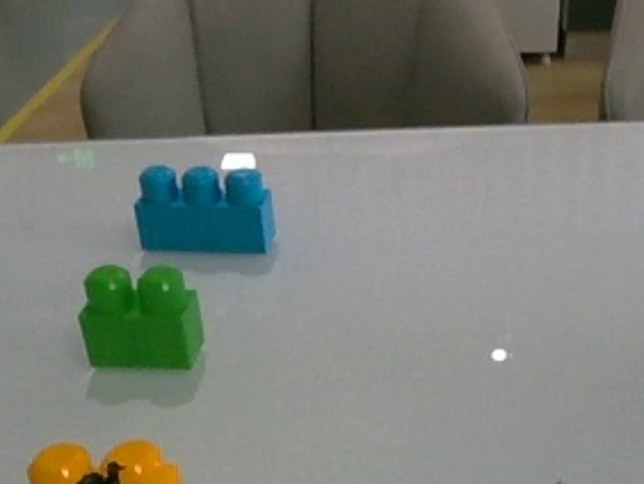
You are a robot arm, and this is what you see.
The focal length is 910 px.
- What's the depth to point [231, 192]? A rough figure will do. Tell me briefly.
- Approximately 66 centimetres.
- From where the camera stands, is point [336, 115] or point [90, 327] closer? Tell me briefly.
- Point [90, 327] is in front.
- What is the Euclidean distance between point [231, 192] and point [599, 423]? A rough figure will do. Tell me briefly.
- Roughly 31 centimetres in a straight line.
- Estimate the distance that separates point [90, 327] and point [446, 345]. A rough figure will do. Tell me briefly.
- Roughly 21 centimetres.
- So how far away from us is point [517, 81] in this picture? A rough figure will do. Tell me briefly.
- I'd say 94 centimetres.
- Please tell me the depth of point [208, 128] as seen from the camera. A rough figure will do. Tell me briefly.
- It's about 107 centimetres away.
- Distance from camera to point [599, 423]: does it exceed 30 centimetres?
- yes
